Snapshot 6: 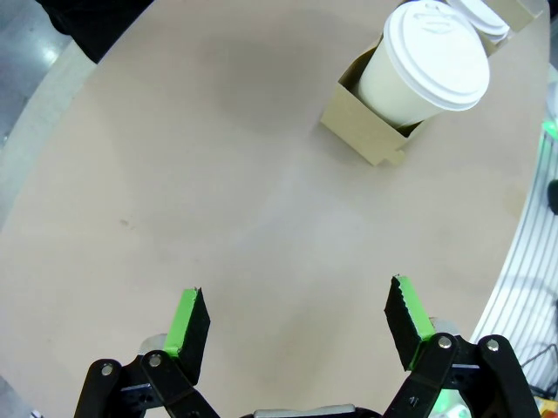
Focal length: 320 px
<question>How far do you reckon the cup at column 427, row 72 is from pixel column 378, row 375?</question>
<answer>31.4 cm</answer>
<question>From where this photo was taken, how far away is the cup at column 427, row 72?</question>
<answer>17.3 cm</answer>
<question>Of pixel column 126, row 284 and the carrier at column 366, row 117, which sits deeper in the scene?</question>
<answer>pixel column 126, row 284</answer>
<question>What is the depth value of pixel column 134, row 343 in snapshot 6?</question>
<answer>31.2 cm</answer>
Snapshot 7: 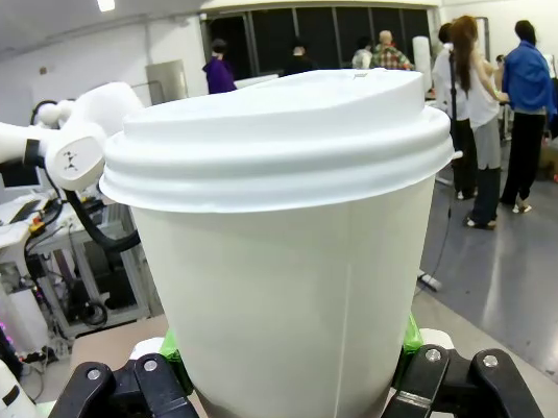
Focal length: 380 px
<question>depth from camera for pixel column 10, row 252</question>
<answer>188.8 cm</answer>
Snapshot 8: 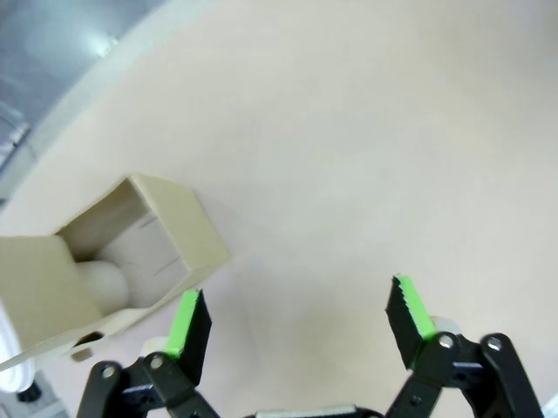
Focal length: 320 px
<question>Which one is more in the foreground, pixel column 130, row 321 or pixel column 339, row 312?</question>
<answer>pixel column 130, row 321</answer>
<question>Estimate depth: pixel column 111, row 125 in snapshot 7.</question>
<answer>51.3 cm</answer>
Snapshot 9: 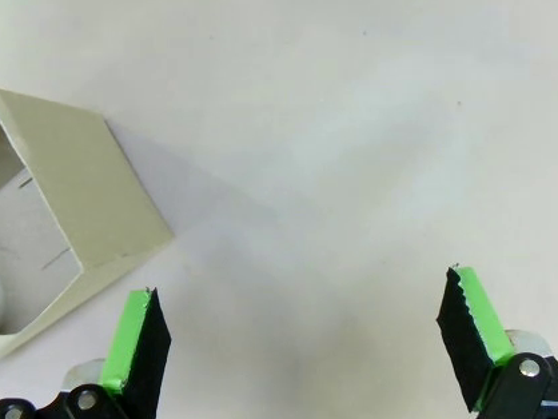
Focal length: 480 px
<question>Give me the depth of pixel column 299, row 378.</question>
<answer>24.0 cm</answer>
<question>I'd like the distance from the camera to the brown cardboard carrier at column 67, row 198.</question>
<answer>17.1 cm</answer>
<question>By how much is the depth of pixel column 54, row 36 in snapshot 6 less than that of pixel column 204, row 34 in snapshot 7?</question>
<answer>467.5 cm</answer>
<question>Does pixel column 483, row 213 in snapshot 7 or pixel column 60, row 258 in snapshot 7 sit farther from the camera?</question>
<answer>pixel column 483, row 213 in snapshot 7</answer>
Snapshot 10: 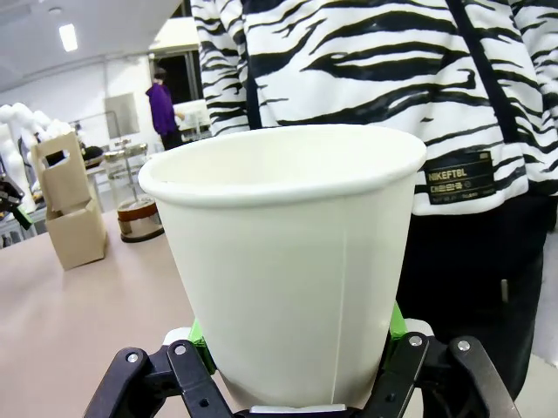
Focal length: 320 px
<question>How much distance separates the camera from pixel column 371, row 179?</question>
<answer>6.2 cm</answer>
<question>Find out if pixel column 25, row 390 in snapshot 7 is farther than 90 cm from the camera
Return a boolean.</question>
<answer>true</answer>
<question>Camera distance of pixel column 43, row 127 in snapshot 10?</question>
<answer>177.8 cm</answer>
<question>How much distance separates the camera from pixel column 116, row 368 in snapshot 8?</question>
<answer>8.6 cm</answer>
